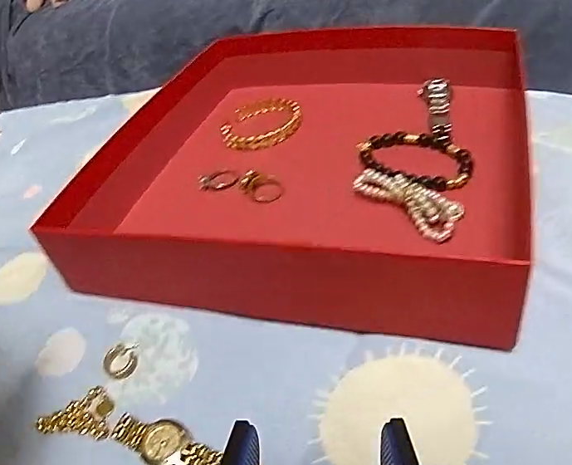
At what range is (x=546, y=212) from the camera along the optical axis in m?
0.246

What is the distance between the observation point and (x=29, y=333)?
26.2cm

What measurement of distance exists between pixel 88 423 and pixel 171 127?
22.4 cm

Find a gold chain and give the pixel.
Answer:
(76, 413)

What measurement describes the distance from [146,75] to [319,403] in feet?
2.996

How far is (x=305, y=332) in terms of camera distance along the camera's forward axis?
224mm

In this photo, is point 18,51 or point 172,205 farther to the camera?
point 18,51

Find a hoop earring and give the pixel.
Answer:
(123, 360)

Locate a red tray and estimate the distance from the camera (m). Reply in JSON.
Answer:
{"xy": [300, 279], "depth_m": 0.204}

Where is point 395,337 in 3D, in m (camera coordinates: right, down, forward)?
(0.046, 0.044, 0.210)

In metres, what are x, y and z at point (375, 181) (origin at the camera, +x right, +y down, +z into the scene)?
(0.049, -0.029, 0.279)

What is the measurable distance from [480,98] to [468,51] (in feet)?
0.119

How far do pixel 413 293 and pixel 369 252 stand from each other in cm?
2.4

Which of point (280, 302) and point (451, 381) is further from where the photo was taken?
point (280, 302)

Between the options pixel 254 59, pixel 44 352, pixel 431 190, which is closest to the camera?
pixel 44 352

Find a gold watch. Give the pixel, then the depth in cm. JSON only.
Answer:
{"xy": [163, 439], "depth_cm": 19.7}

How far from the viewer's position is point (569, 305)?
20.2cm

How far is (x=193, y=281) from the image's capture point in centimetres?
22.9

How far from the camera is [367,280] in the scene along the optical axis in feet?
0.627

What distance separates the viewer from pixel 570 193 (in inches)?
10.00

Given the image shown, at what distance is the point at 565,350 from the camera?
0.187m
